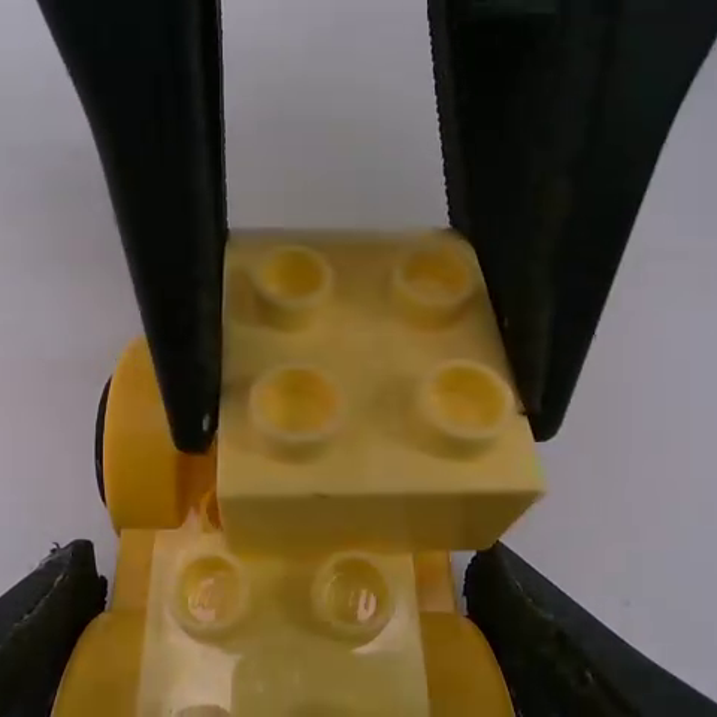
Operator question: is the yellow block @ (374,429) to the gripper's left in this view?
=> no
